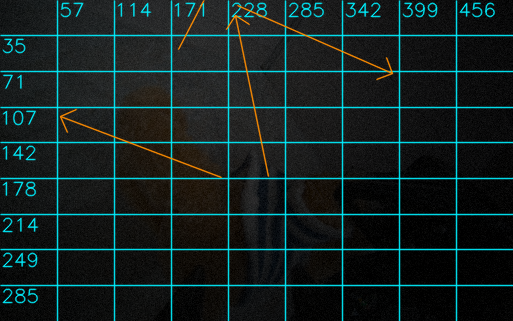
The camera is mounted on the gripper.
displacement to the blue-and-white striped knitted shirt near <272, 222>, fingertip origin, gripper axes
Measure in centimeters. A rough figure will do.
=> right 2, then up 0, then forward 4
